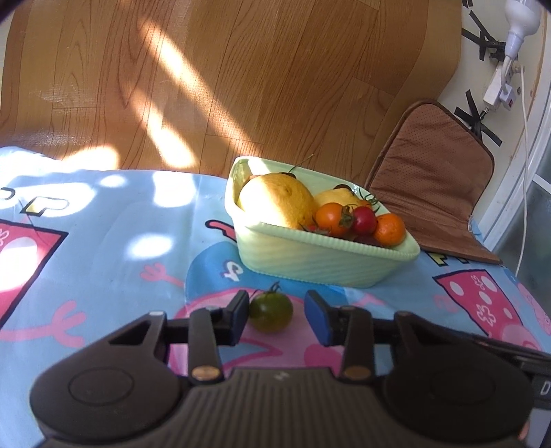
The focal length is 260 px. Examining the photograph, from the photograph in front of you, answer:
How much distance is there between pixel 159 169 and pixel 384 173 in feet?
1.220

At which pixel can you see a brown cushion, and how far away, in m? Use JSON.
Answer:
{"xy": [437, 179], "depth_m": 0.452}

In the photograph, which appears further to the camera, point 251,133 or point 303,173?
point 251,133

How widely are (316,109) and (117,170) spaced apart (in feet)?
0.963

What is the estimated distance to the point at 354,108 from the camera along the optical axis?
35.3 cm

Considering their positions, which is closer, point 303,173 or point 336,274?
point 336,274

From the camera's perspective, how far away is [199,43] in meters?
0.252

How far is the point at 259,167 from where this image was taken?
305 mm

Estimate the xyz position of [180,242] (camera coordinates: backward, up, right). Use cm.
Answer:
(-20.7, -0.5, -8.6)

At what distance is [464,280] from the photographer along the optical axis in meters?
0.310

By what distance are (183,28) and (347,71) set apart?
236 mm

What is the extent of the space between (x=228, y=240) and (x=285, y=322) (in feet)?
0.327

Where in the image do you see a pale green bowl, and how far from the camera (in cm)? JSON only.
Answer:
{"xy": [320, 262], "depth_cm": 19.1}

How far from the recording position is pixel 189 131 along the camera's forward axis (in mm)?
333

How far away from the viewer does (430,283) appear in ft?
0.894

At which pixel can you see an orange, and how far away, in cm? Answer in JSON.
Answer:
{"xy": [389, 229], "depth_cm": 21.8}

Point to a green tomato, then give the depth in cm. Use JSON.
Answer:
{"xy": [271, 311], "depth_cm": 15.1}

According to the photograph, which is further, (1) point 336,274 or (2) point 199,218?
(2) point 199,218

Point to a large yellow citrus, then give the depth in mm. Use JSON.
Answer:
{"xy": [275, 205], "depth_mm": 196}

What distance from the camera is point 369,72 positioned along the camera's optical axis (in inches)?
12.07

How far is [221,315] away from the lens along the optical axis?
107 millimetres

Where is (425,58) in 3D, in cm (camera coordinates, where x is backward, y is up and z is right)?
(-28.7, 28.5, 23.0)
